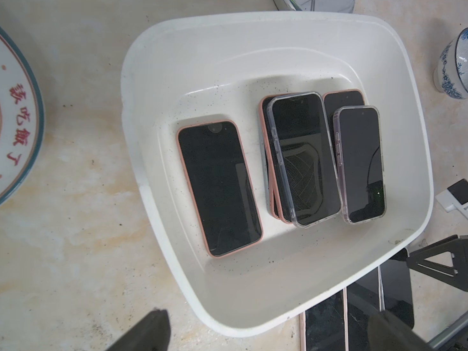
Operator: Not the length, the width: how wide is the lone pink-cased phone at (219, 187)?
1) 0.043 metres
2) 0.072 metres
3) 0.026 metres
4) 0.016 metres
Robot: 2
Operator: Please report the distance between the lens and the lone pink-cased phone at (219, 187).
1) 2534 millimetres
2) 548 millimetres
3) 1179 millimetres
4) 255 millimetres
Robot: 4
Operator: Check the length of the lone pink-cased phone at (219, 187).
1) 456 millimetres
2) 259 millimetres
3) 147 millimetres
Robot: 3
